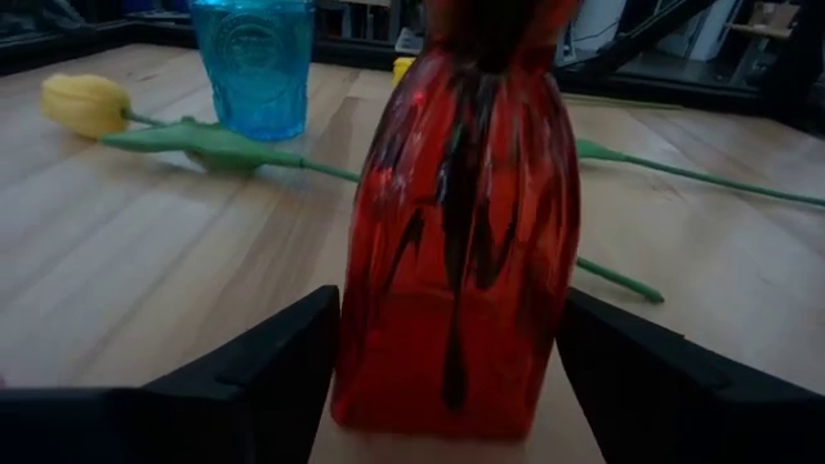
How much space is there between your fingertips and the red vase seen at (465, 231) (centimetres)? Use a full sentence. The gap between the jaw tips and the red vase seen at (465, 231) is about 3.4 cm.
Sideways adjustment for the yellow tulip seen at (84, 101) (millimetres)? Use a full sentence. Compared with the fingertips, the yellow tulip seen at (84, 101) sits off to the side by 191 mm left.
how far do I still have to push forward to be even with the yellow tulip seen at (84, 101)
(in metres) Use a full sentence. Moving straight along its axis, the tool tip reaches the level of the yellow tulip seen at (84, 101) after 0.139 m.
